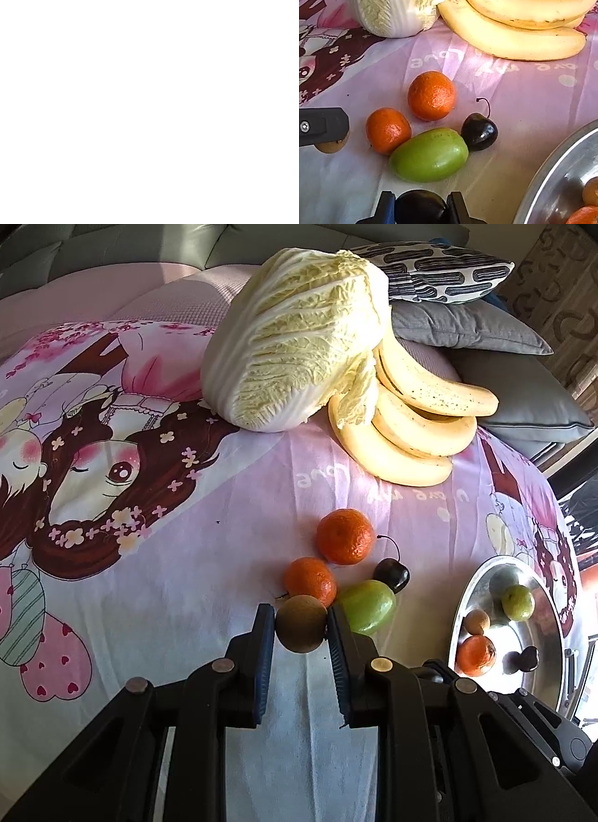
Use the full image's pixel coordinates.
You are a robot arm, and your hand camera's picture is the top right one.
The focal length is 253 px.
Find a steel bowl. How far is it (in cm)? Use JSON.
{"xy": [544, 171], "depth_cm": 13.8}
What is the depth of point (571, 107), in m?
0.188
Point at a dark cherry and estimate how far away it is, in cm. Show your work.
Location: (478, 131)
Opposite edges: (461, 130), (491, 120)
Size in the image = √((491 − 461)² + (130 − 120)²) = 32 px
Physical size ≈ 2.3 cm
Distance from the camera = focal length × physical size ÷ size in the image = 253 × 2.3 ÷ 32 = 18.2 cm
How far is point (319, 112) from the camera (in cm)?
11.9
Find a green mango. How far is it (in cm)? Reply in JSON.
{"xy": [429, 155], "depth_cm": 16.7}
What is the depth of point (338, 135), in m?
0.132
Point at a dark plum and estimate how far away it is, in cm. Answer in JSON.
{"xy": [421, 218], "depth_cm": 10.9}
